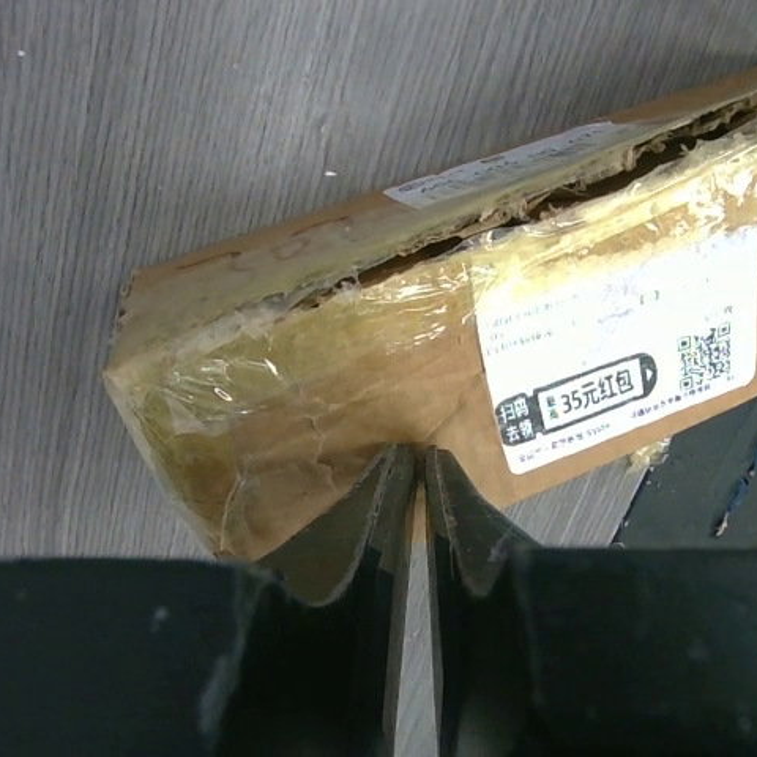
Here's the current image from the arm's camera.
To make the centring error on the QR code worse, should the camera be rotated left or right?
Left.
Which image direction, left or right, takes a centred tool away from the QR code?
Left.
